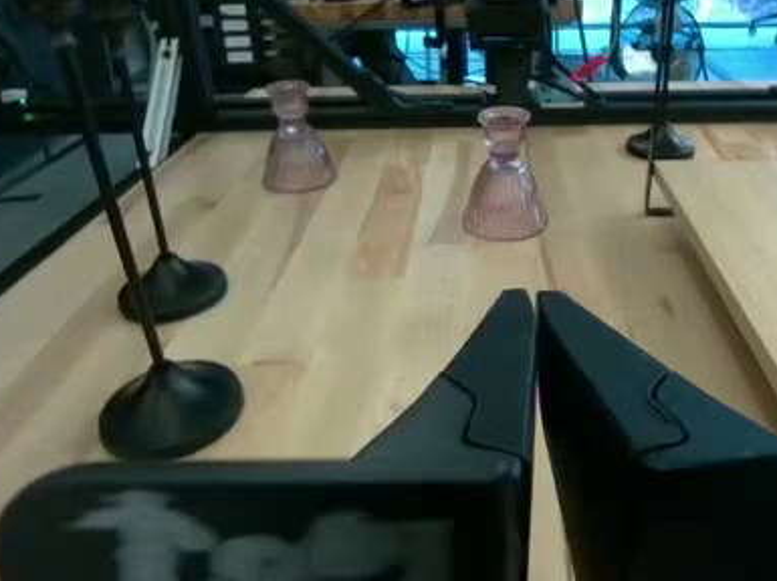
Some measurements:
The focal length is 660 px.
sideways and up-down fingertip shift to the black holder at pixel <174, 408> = left 16.4 cm, then down 14.4 cm
